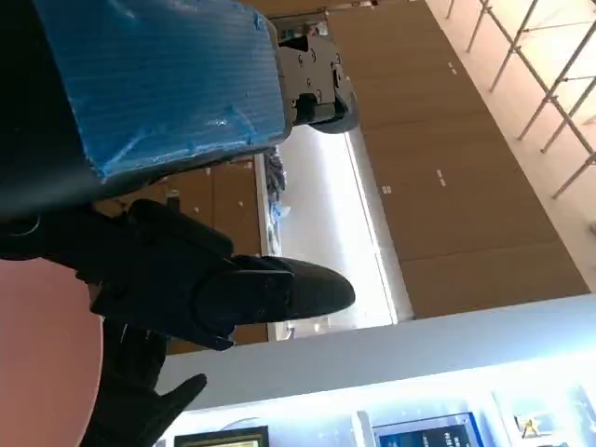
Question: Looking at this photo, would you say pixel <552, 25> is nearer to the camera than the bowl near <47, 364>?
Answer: No.

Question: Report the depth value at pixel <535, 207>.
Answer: 1.90 m.

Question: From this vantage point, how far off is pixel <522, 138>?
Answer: 2.56 m.

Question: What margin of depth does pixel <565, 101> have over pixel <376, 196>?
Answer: 0.45 m.

